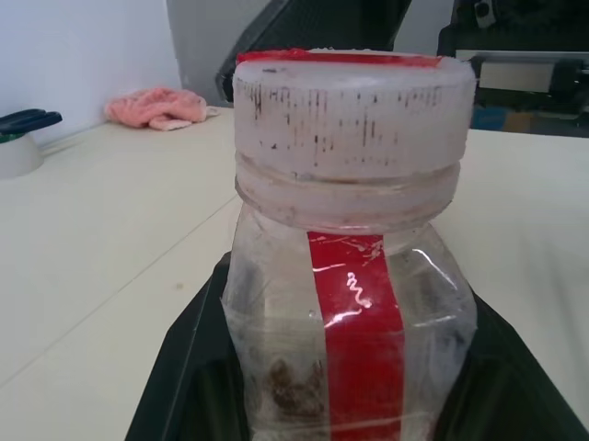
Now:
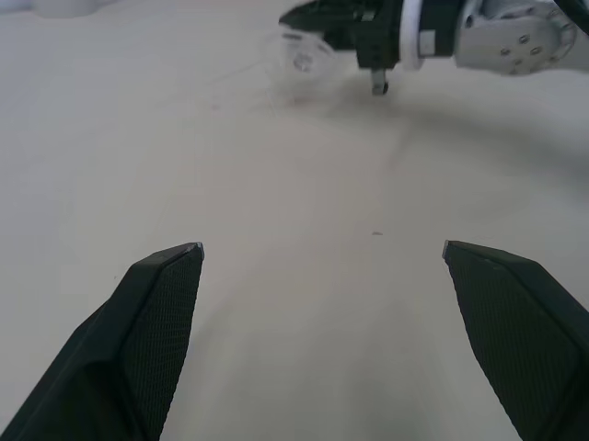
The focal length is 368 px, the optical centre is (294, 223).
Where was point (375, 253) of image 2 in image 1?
out of view
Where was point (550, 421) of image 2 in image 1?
on the gripper
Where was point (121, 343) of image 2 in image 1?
on the gripper
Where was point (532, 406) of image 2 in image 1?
on the gripper
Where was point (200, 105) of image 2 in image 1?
[161, 281]
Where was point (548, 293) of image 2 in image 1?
on the gripper
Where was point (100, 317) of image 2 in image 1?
on the gripper
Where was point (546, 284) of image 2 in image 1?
on the gripper
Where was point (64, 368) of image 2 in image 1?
on the gripper
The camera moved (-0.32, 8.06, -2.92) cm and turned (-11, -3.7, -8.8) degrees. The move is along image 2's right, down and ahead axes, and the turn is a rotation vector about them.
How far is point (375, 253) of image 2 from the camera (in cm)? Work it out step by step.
Same point in image 1: out of view, so can't triangulate
Depth by eye ≈ 19.5 cm
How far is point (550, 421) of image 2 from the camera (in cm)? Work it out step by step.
Same point in image 1: it moves with the camera, so can't triangulate
Depth by eye ≈ 6.2 cm
